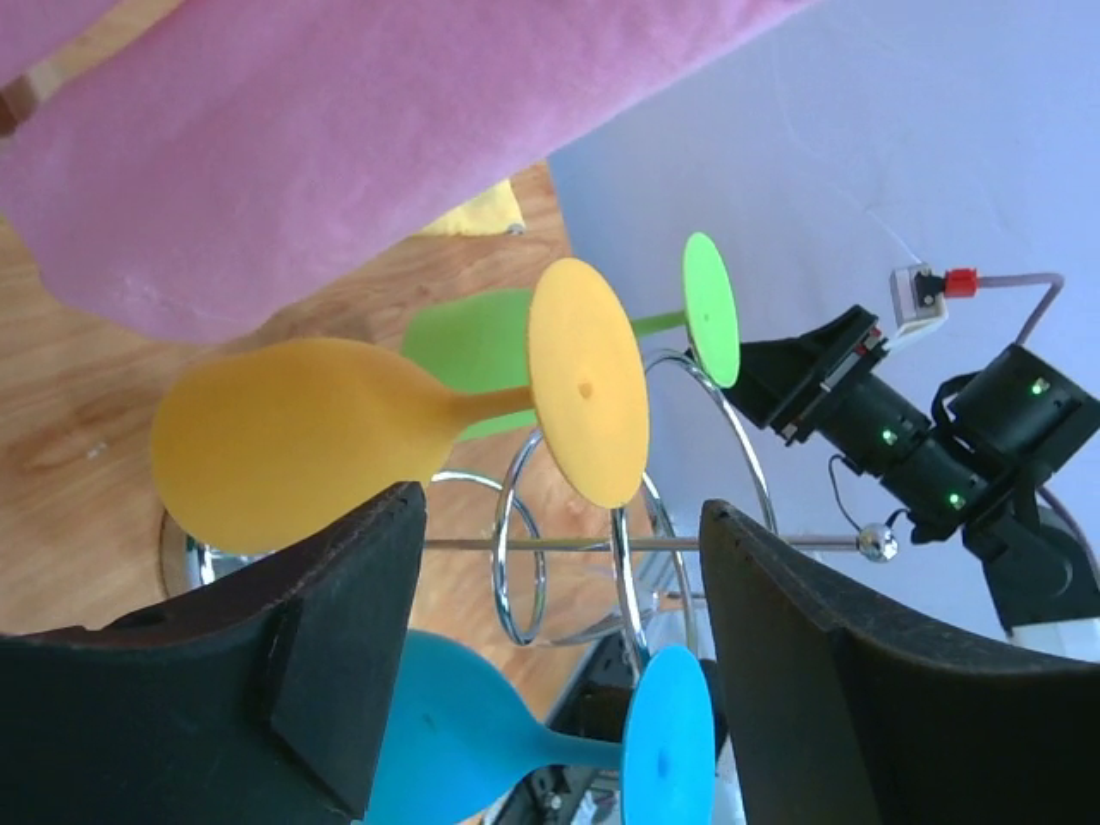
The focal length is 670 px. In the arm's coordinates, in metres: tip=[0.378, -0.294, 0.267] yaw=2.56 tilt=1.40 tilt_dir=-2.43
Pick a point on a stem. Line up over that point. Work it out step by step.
Stem: at (650, 325)
Spot straight below the gripper: (48, 569)
Offset right in the image ≈ 0.146 m
Offset up in the image ≈ 0.129 m
Image right, in the arm's axes = (cos(yaw), sin(yaw)) = (cos(2.56), sin(2.56)) = (-0.836, 0.549)
Image up, in the arm's axes = (-sin(yaw), cos(yaw)) = (-0.549, -0.836)
Move = offset right × image right + offset up × image up = 0.146 × (-0.836, 0.549) + 0.129 × (-0.549, -0.836) = (-0.193, -0.028) m
New position = tip + move = (0.378, -0.294) + (-0.193, -0.028) = (0.185, -0.322) m
Distance to move = √((-0.193)² + (-0.028)²) = 0.195 m
Lined up to begin with (within 0.02 m)? 0.195 ≥ 0.02, so no
